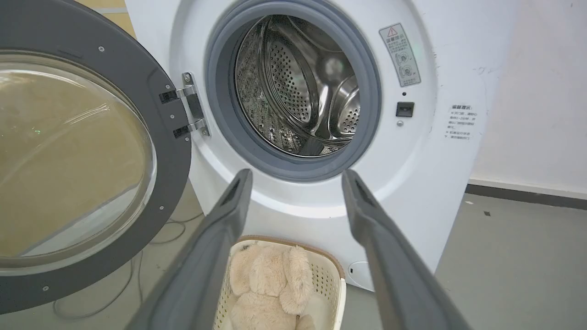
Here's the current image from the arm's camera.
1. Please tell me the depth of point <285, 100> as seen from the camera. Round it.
31 inches
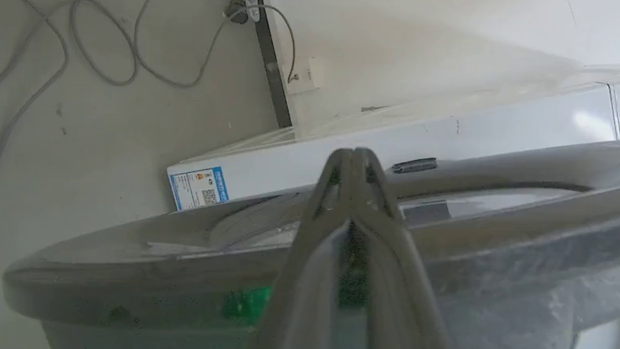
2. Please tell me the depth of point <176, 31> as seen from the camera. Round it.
33 inches
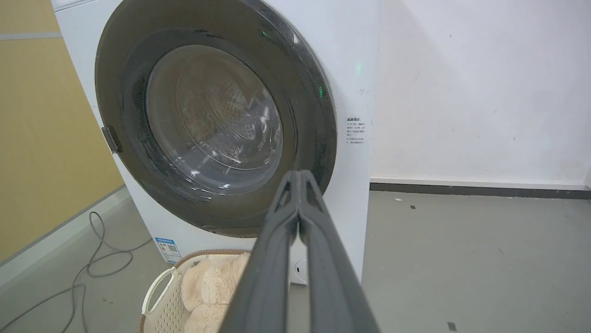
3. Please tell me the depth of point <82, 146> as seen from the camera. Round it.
37 inches
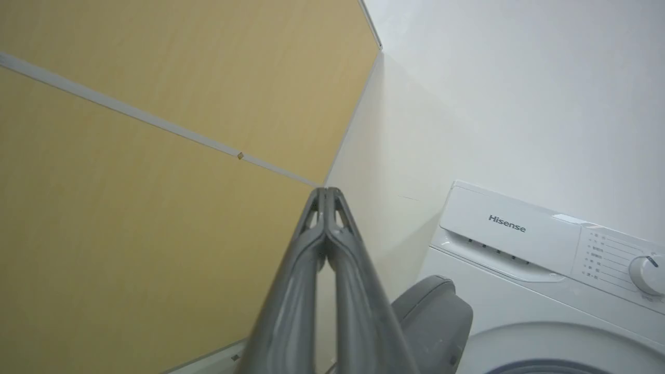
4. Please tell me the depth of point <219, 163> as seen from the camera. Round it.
26 inches
